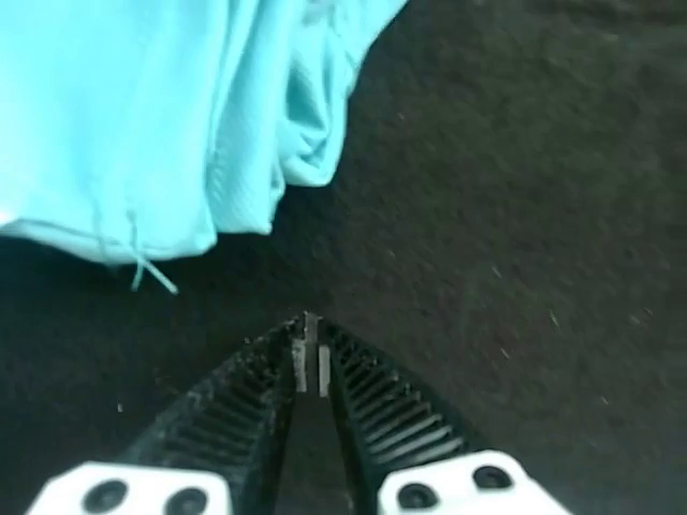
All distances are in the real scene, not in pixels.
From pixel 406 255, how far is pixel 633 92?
0.242ft

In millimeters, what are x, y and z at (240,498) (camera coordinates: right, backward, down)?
(-15, -77, 39)

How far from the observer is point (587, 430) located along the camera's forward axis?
0.501ft

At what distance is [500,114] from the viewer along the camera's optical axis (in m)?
0.13

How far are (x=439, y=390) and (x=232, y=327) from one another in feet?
0.21

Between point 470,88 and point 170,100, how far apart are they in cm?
7.6

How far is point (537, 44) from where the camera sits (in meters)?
0.13

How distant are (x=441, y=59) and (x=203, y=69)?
0.198ft

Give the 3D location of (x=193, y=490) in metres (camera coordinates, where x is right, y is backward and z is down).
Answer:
(-0.022, -0.073, 0.036)

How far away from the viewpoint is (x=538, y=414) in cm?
15.1

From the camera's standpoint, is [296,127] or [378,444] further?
[296,127]

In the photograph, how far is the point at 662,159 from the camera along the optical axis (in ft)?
0.44

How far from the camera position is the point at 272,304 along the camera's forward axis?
5.62 inches

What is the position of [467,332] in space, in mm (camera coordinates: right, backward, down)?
(38, -144, 24)

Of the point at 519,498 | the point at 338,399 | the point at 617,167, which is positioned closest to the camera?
the point at 519,498

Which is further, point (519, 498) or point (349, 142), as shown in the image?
point (349, 142)

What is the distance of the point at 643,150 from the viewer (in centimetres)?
13.3

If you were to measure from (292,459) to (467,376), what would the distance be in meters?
0.06

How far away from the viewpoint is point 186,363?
0.482 feet

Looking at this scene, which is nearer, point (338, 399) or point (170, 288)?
point (338, 399)

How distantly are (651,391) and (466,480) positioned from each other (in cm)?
10.7

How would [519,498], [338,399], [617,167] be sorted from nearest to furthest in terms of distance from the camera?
[519,498], [338,399], [617,167]

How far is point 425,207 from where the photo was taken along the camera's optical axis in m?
0.14
